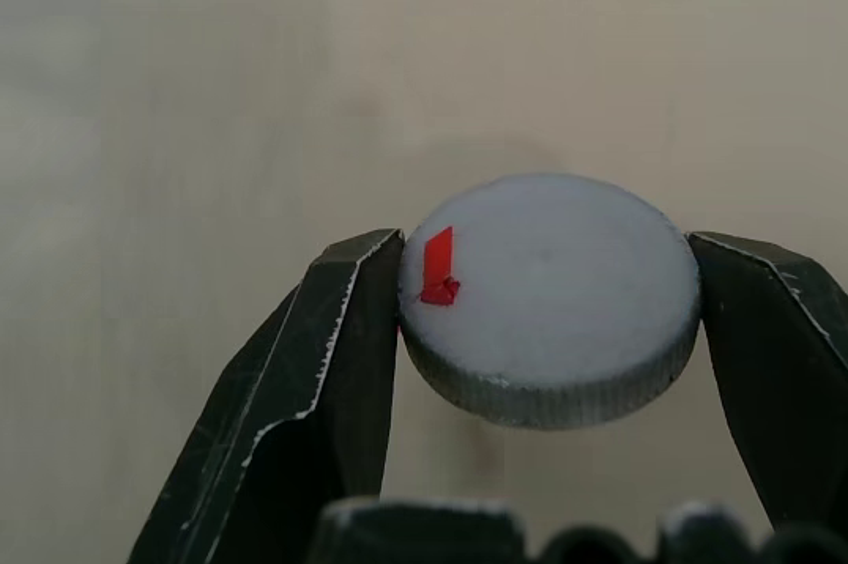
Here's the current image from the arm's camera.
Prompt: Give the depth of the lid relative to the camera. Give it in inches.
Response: Estimated at 3 inches.

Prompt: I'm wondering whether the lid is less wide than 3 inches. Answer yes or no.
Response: yes

